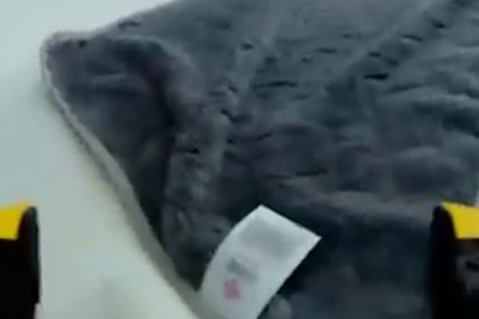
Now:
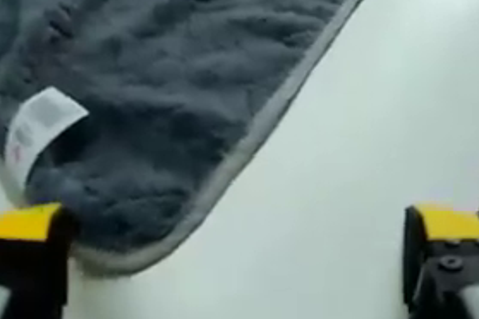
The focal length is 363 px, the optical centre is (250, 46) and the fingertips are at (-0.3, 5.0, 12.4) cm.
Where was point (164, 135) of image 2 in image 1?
[399, 255]
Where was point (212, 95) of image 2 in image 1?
[426, 201]
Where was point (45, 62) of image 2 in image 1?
[222, 160]
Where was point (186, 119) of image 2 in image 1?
[421, 234]
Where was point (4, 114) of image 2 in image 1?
[197, 235]
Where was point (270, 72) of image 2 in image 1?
[469, 171]
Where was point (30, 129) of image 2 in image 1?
[250, 262]
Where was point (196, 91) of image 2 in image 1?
[410, 197]
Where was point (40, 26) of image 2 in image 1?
[208, 112]
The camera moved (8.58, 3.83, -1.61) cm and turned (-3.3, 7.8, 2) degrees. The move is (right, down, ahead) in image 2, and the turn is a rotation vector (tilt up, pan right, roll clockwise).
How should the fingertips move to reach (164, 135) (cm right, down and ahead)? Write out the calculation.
Same point in image 1: (399, 255)
Lens distortion: too large to triangulate
Depth by eye ≈ 15.5 cm
Right of the camera ≈ -3.8 cm
Down from the camera ≈ 4.0 cm
From the fingertips = (right, down, depth) − fingertips = (-3.8, 4.0, 15.5) − (-0.3, 5.0, 12.4) = (-3.5, -1.0, 3.1) cm
Between the fingers? no
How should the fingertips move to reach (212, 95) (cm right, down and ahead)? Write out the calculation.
Same point in image 1: (426, 201)
Lens distortion: too large to triangulate
Depth by eye ≈ 17.8 cm
Right of the camera = (x − centre x) × depth ÷ focal length = (212 − 250) × 17.8 ÷ 363 = -1.9 cm
Down from the camera = (y − centre y) × depth ÷ focal length = (95 − 46) × 17.8 ÷ 363 = 2.4 cm
From the fingertips = (right, down, depth) − fingertips = (-1.9, 2.4, 17.8) − (-0.3, 5.0, 12.4) = (-1.6, -2.6, 5.4) cm
Between the fingers? no
